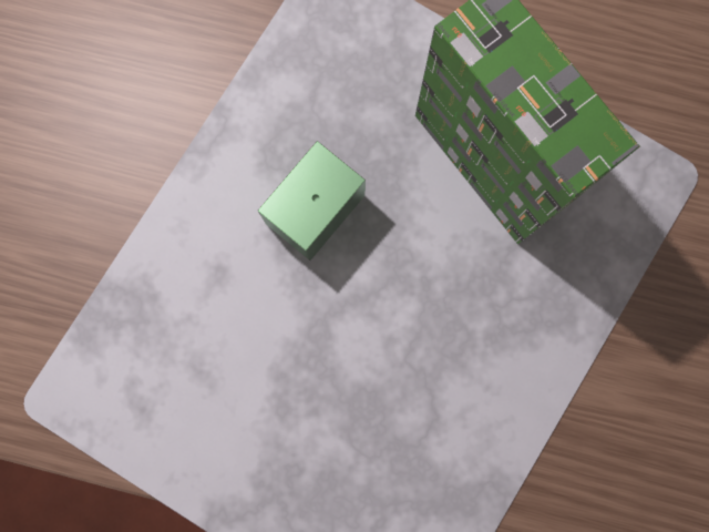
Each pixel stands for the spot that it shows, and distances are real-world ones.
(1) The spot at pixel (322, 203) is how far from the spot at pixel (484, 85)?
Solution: about 15.3 cm
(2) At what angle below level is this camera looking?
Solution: about 83 deg
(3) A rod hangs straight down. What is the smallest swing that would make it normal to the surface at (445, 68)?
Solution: about 90 deg
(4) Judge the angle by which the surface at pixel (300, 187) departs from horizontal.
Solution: about 0 deg
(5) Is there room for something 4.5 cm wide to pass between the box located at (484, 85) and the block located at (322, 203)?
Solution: yes
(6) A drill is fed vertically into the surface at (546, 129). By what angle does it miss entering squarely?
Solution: about 0 deg
